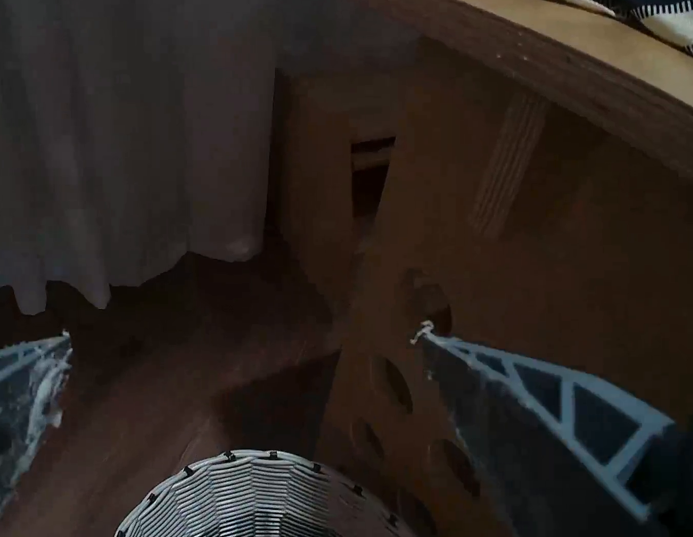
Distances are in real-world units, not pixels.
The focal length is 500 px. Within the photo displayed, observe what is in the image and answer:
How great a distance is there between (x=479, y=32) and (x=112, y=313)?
3.191ft

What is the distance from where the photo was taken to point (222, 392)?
0.892 m

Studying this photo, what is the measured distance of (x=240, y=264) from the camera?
1132 mm

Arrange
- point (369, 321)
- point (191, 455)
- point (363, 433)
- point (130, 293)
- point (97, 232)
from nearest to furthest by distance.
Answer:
point (369, 321)
point (363, 433)
point (191, 455)
point (97, 232)
point (130, 293)

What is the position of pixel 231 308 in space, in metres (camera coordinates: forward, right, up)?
(1.033, -0.234, -0.088)

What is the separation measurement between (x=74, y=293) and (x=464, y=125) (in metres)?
0.972

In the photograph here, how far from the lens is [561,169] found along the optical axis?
0.213 meters

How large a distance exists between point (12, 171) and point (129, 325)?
0.377 m

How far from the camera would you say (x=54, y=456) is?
744 millimetres

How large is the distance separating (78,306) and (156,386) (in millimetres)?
264

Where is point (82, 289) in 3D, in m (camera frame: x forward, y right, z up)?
(0.946, -0.527, -0.051)

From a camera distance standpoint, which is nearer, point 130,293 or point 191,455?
point 191,455

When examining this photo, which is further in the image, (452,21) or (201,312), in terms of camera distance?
(201,312)

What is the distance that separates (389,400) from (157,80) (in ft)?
2.233

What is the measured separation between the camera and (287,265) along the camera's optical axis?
3.790ft

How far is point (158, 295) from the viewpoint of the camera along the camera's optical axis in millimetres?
1023

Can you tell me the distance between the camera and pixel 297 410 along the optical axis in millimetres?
893

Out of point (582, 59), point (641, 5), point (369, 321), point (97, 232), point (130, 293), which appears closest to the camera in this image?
point (582, 59)

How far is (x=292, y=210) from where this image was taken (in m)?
1.072

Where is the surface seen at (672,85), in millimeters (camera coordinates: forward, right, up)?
(134, 92, 49)

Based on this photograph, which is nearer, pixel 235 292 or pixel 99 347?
pixel 99 347

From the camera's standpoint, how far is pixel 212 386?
89.7 centimetres

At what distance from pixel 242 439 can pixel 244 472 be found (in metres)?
0.387
